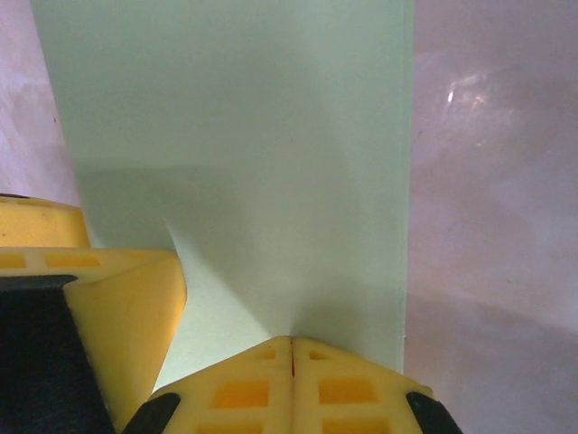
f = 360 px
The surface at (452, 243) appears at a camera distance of 6.1 cm.
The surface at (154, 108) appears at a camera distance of 9.2 cm.
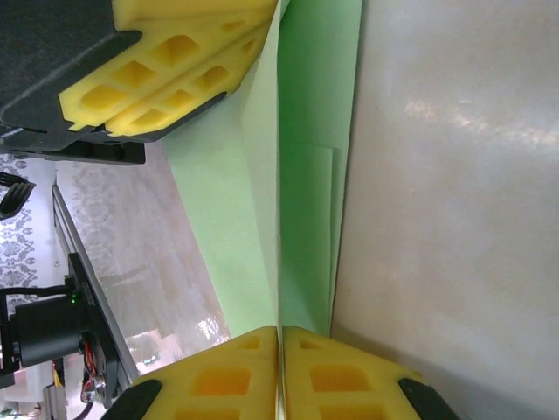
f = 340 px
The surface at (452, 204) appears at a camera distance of 6.2 cm.
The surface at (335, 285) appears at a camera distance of 8.7 cm.
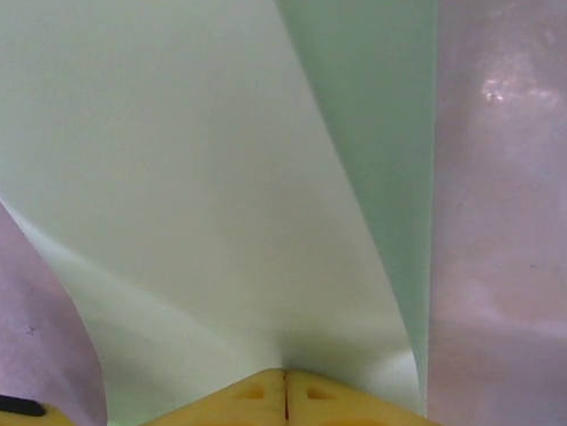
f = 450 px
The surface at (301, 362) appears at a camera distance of 8.5 cm.
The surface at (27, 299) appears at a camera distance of 15.7 cm.
